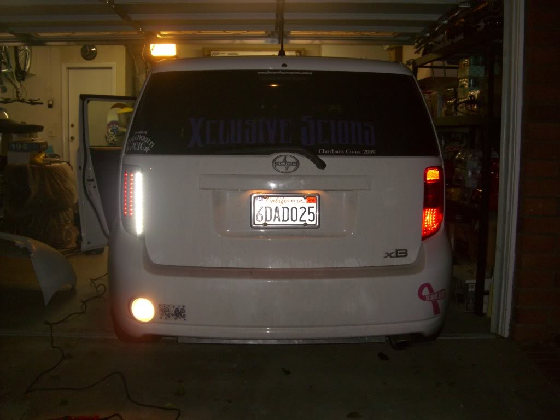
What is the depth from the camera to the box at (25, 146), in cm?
620.0
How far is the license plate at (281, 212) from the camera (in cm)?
275.0
